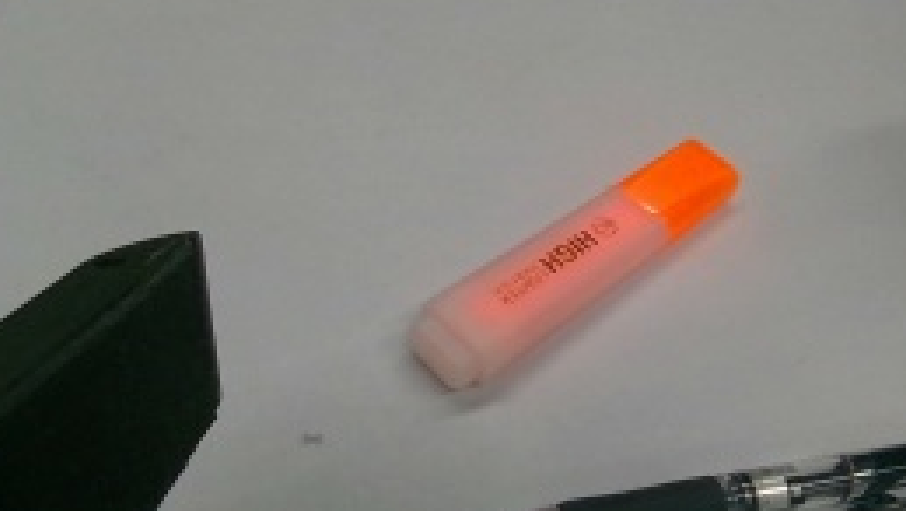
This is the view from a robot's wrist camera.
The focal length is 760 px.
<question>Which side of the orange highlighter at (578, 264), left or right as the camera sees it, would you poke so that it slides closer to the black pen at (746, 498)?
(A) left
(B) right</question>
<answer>(A)</answer>
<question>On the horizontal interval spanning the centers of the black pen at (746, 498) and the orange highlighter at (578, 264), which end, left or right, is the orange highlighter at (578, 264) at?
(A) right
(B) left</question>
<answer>(B)</answer>
